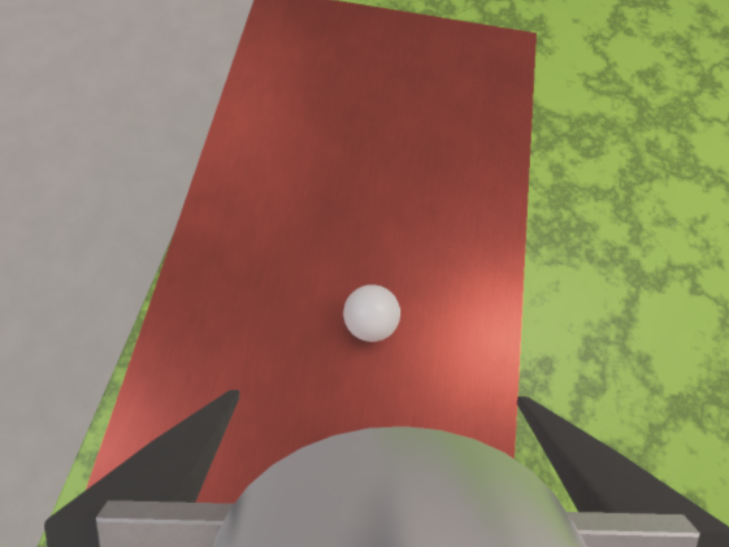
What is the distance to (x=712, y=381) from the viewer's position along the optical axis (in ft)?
1.27

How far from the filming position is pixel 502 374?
0.38 m

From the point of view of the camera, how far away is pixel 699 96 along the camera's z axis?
48.6 centimetres

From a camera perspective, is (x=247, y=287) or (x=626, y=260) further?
(x=626, y=260)

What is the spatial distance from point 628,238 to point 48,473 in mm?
1296

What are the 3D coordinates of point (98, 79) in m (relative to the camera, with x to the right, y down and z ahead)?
(-0.857, -0.622, 1.495)

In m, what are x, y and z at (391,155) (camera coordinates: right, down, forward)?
(0.025, -0.109, 0.438)

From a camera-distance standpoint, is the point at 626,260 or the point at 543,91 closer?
the point at 626,260

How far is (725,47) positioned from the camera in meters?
0.51

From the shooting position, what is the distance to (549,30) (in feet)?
1.65

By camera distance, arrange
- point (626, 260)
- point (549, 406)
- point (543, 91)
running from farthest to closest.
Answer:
point (543, 91)
point (626, 260)
point (549, 406)

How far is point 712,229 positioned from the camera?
0.43m

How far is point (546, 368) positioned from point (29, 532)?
1.25 meters

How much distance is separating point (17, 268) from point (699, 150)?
1.51 metres

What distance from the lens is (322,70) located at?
466 millimetres

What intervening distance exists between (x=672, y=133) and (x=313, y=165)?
34.7 centimetres

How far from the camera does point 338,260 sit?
0.40 metres

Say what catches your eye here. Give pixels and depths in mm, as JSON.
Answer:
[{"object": "ball", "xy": [372, 313], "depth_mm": 342}]
